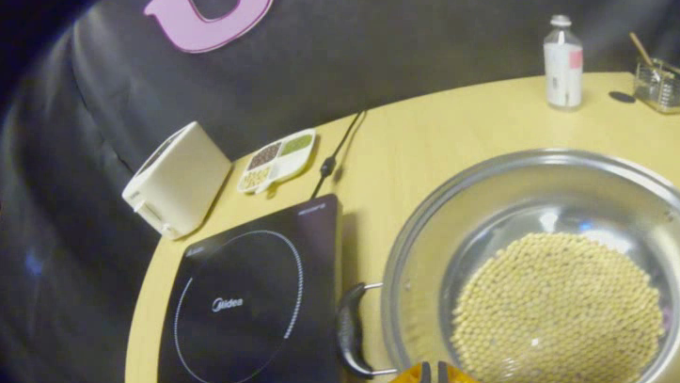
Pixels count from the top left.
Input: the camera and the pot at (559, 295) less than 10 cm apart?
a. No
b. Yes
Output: a.
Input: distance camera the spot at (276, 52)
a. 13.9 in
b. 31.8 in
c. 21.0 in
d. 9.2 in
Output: c.
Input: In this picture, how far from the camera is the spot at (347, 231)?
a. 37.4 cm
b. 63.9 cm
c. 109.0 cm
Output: a.
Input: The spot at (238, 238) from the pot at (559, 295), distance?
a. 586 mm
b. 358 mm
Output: b.
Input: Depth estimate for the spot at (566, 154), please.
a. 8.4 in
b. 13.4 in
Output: a.
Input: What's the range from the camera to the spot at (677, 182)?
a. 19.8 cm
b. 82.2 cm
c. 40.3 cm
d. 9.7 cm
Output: a.
